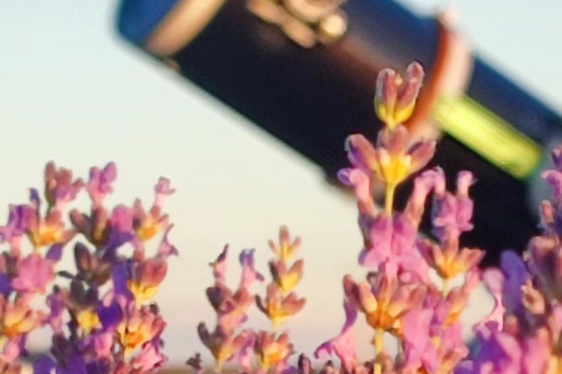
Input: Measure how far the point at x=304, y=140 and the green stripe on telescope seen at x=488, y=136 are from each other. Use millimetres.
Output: Around 188 mm.
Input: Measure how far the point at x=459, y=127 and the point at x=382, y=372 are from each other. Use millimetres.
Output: Around 1227 mm.
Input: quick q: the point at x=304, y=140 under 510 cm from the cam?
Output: yes
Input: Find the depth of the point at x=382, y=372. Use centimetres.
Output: The point at x=382, y=372 sits about 107.6 cm away.
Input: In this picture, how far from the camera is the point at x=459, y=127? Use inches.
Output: Depth: 89.9 in.
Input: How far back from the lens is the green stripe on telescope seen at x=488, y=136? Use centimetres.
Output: Approximately 229.9 cm.
